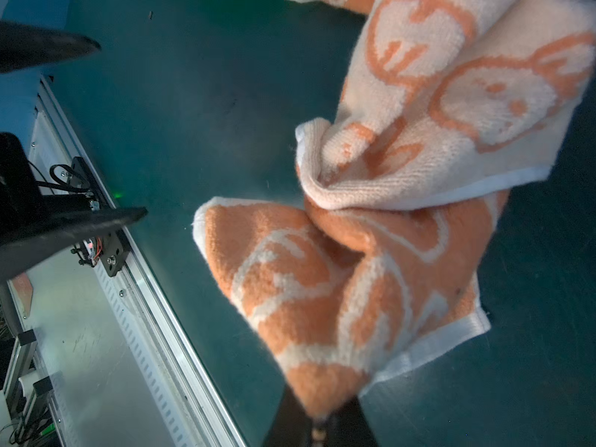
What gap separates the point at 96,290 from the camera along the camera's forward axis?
448 mm

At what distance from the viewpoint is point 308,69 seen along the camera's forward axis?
0.660ft

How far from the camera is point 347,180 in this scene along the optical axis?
0.09m

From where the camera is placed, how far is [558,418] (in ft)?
0.48

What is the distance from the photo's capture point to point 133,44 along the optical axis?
0.33 meters

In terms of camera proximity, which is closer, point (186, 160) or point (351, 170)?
point (351, 170)

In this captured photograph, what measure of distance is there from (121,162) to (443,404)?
0.45 meters

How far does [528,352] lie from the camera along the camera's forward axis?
0.493 ft

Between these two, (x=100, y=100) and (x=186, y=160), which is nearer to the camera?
(x=186, y=160)

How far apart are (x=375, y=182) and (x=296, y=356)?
5.4cm

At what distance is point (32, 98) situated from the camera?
50.6cm

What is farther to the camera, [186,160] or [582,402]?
[186,160]

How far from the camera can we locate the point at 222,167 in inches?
10.38

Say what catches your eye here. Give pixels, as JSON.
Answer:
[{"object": "cloth", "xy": [392, 232]}]

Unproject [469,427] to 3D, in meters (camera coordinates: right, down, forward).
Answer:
(0.116, 0.128, 0.173)

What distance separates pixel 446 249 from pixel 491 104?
0.170ft

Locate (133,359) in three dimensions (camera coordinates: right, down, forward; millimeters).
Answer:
(-252, 194, 404)

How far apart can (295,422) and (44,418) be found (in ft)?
3.17
